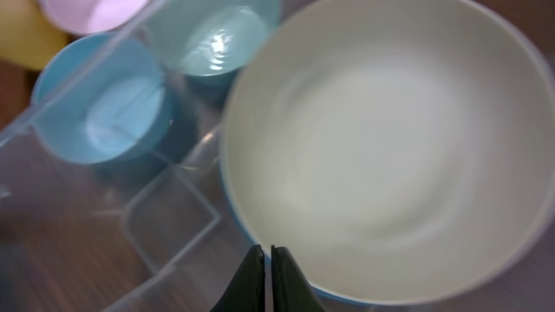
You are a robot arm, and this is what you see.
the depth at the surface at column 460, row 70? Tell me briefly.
8.4 inches from the camera.
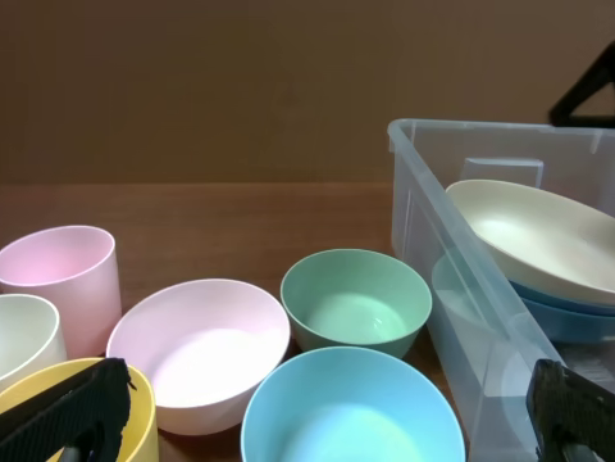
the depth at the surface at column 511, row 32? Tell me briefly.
21.1 inches from the camera.
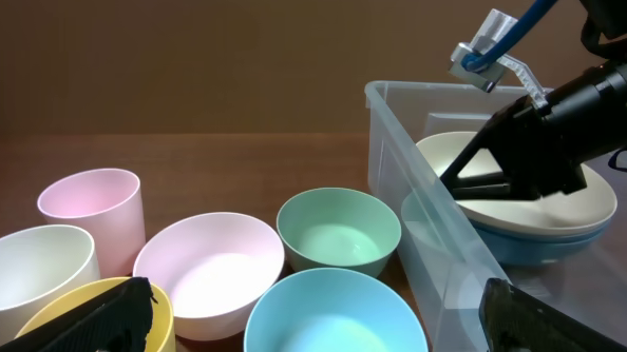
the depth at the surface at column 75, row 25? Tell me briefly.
19.6 inches from the camera.
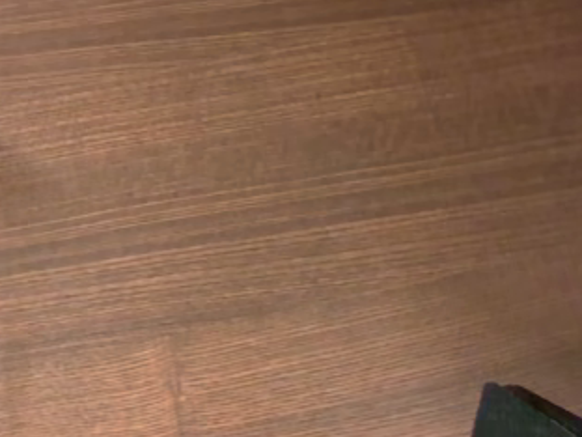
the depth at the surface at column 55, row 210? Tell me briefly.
12.4 inches from the camera.
